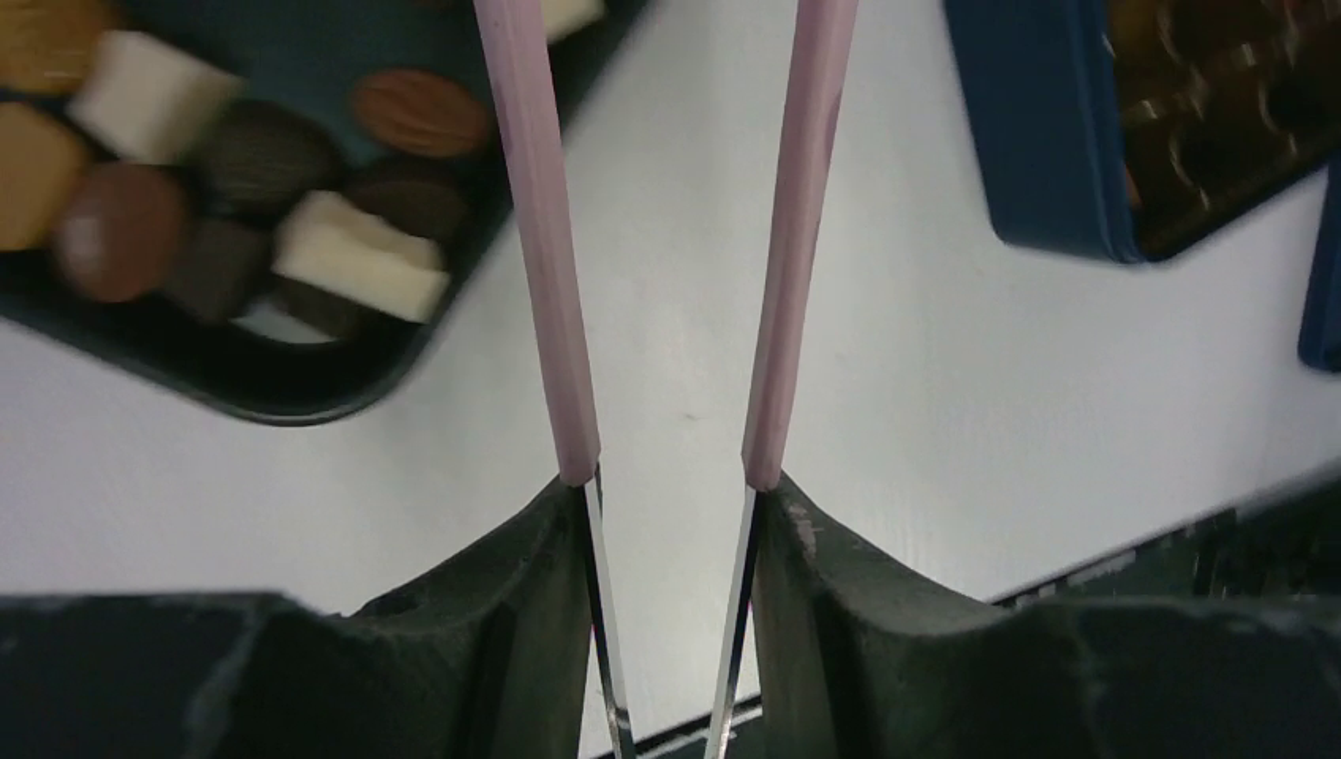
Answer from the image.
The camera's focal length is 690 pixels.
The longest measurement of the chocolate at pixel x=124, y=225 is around 37 millimeters.
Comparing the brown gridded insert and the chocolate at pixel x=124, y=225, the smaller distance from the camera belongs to the chocolate.
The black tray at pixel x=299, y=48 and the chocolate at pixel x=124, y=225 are 63 millimeters apart.
